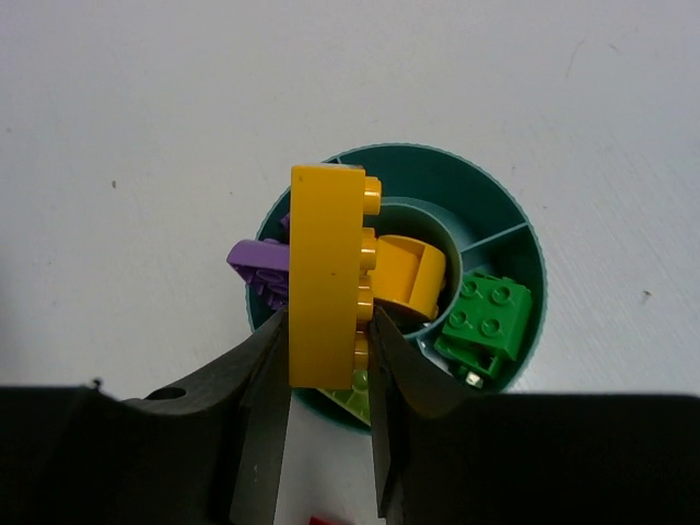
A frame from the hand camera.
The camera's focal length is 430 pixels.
**Question:** How much farther away does the spot at pixel 127,259 sit than the orange brick at 324,263? No need to be exact.
**Answer:** 21 cm

**Question:** How long would a straight line from the orange brick at 324,263 to the spot at pixel 53,83 be? No need to be exact.
**Answer:** 40 cm

**Question:** I'd like to know the distance between the spot at pixel 179,333 and the spot at pixel 127,259. No need to be exact.
**Answer:** 7 cm

**Question:** Compared with the spot at pixel 91,21, is the spot at pixel 179,333 closer to the camera? (Y/N)
**Answer:** Y

**Question:** distance camera the spot at pixel 272,494
No need to be exact.
**Answer:** 10 cm

**Question:** Please report the distance between the lens and the spot at pixel 53,83. No need to be exact.
**Answer:** 38 cm

**Question:** Which has more distance from the camera: the spot at pixel 278,503 or the spot at pixel 118,224?
**Answer:** the spot at pixel 118,224

